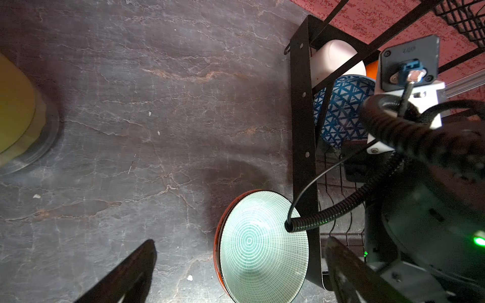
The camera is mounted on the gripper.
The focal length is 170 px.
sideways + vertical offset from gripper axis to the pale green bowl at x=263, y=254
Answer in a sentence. That's 3 cm right and 13 cm down.
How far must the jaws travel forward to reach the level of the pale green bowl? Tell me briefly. Roughly 8 cm ahead of the tips.
